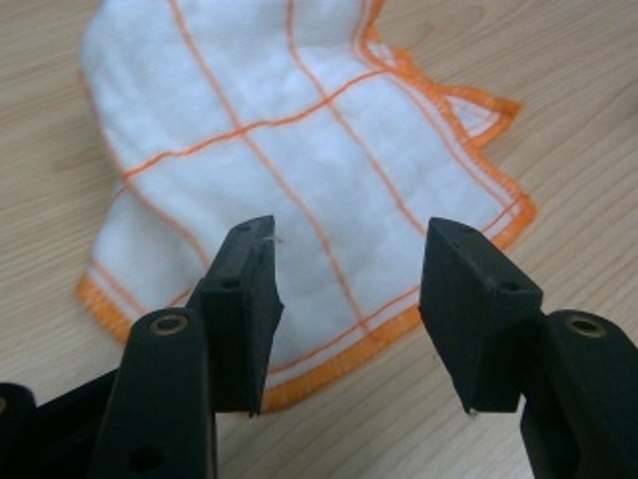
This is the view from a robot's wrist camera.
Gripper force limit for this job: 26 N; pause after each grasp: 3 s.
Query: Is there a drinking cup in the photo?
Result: No, there isn't one.
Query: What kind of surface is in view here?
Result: It is a light surface with a wood-grain look.
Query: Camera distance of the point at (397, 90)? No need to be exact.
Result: 18cm.
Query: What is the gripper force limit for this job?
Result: 26 N
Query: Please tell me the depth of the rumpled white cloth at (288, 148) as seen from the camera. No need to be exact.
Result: 16cm.
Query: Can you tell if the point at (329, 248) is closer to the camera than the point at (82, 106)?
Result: Yes.
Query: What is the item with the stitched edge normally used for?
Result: It is normally used for wiping or drying things.
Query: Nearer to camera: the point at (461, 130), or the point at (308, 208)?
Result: The point at (308, 208).
